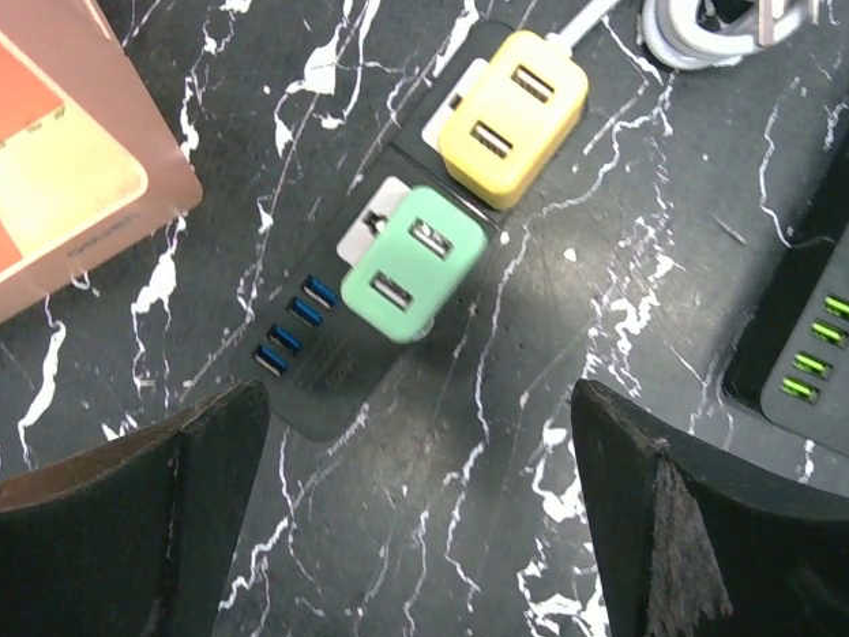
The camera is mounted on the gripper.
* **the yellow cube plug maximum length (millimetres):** 43
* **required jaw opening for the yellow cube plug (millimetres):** 28
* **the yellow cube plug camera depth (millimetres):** 156
